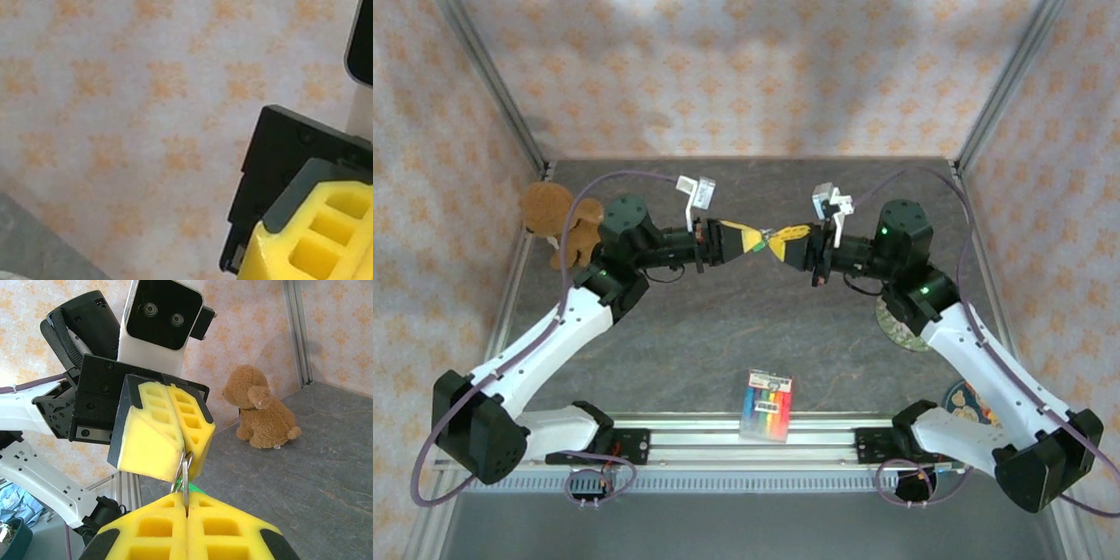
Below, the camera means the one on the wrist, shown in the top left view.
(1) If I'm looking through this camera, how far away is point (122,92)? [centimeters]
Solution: 73.7 centimeters
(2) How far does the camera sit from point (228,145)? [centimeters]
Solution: 72.1 centimeters
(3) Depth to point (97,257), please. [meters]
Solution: 0.800 meters
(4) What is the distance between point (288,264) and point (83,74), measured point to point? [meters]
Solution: 0.649 meters
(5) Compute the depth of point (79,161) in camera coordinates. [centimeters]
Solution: 77.3 centimeters
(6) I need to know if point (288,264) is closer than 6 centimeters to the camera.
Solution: no
